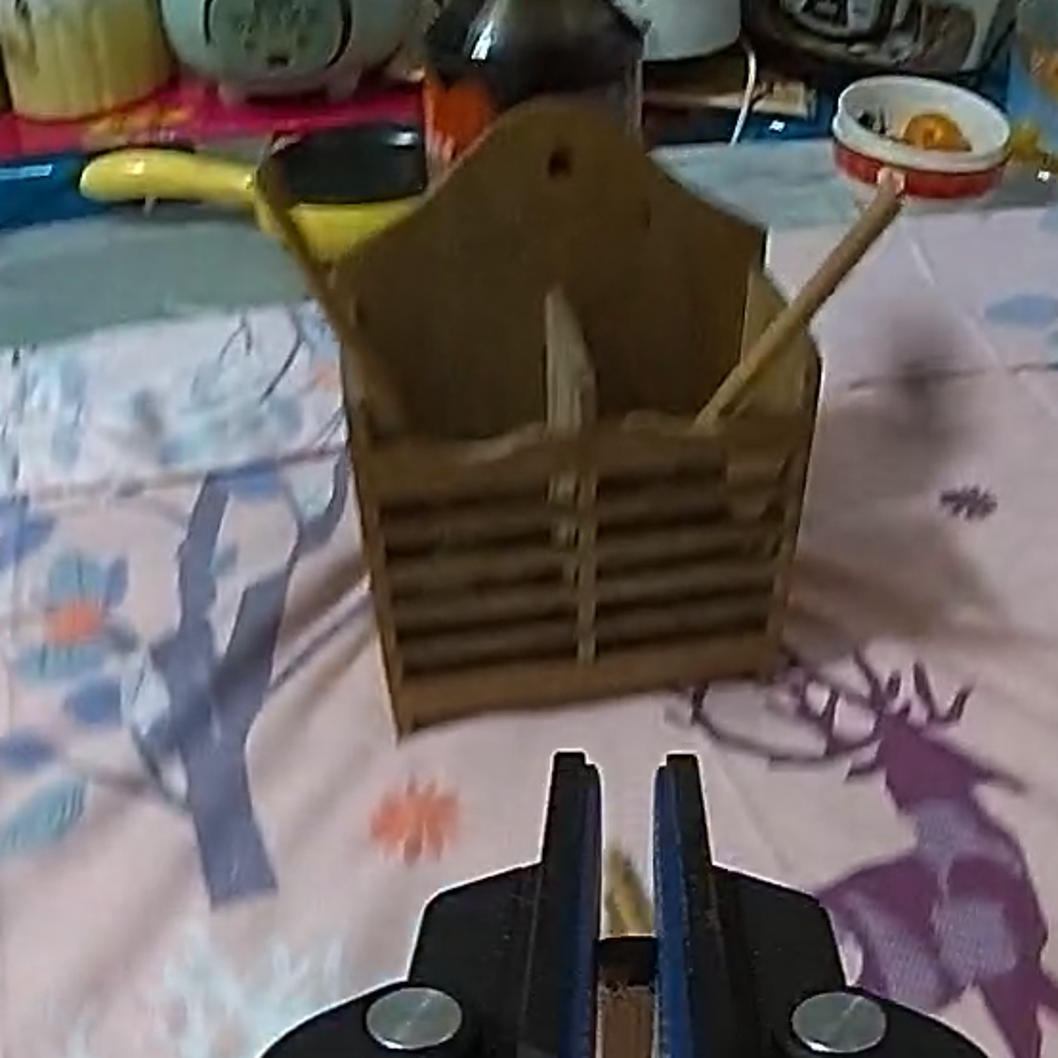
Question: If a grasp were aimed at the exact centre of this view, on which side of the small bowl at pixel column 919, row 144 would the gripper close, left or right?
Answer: left

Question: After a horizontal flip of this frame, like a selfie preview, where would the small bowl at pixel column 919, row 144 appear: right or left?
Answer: left

